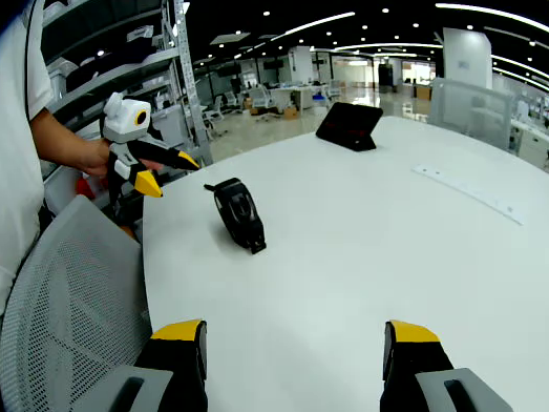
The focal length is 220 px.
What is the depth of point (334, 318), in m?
0.21
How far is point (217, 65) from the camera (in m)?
4.60
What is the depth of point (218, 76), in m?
4.75
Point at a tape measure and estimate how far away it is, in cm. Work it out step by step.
Pixel: (238, 213)
Endpoints: (222, 182), (260, 251)
Apparent size = √((260 − 222)² + (251 − 182)²) = 79 px
Real size ≈ 11.2 cm
Depth = focal length × real size ÷ apparent size = 220 × 11.2 ÷ 79 = 31.2 cm
